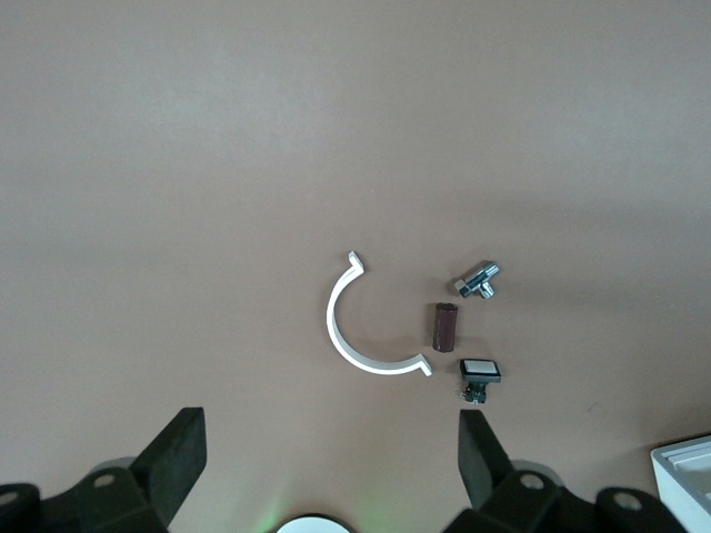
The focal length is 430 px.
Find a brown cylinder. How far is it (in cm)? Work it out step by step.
Position in the image: (446, 311)
Opposite edges: (443, 351), (447, 304)
Span in pixels = √((447 - 443)² + (351 - 304)²) = 47 px
Physical span ≈ 6.4 cm
Distance = focal length × physical span / span in pixels = 430 × 6.4 / 47 = 58.6 cm
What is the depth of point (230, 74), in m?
0.519
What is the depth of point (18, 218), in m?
0.583
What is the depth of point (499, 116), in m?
0.516
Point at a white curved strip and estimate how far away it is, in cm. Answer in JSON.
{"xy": [416, 363], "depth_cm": 58.8}
